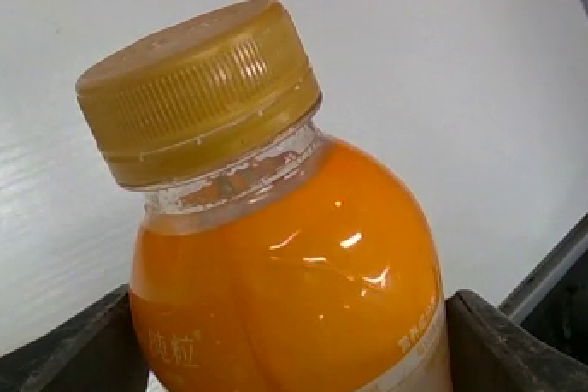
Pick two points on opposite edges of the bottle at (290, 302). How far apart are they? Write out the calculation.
Physical size: about 5.6 cm
Edges: (140, 340), (438, 266)
Size in pixels = sqrt((438 - 140)^2 + (340 - 266)^2) = 307 px
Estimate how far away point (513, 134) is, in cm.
50.3
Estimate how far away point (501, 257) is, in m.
0.461
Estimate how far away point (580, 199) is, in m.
0.549
